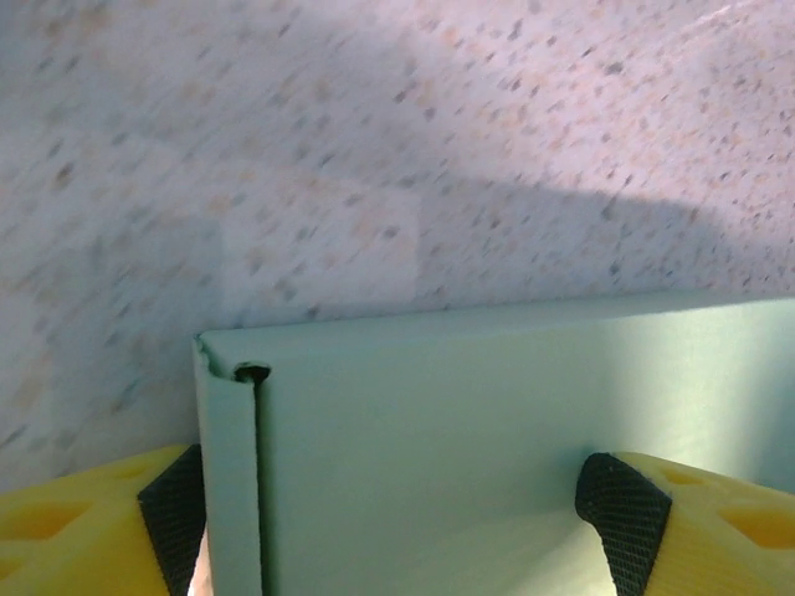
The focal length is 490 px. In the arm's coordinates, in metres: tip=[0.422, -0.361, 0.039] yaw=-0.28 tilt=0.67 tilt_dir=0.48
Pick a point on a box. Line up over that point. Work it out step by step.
Box: at (393, 456)
Going straight down, the gripper lands at: (404, 474)
Offset right in the picture: about -0.008 m
Offset up in the picture: about 0.009 m
Picture right, in the arm's axes = (cos(yaw), sin(yaw)) = (cos(-0.28), sin(-0.28)) = (0.961, -0.276)
Picture up, in the arm's axes = (-sin(yaw), cos(yaw)) = (0.276, 0.961)
Move = offset right * picture right + offset up * picture up = -0.008 * (0.961, -0.276) + 0.009 * (0.276, 0.961) = (-0.005, 0.011) m
New position = tip + move = (0.422, -0.361) + (-0.005, 0.011) = (0.417, -0.350) m
Length of the move = sqrt((-0.005)^2 + 0.011^2) = 0.012 m
Lined up to begin with (within 0.02 m)? 0.012 < 0.02, so yes
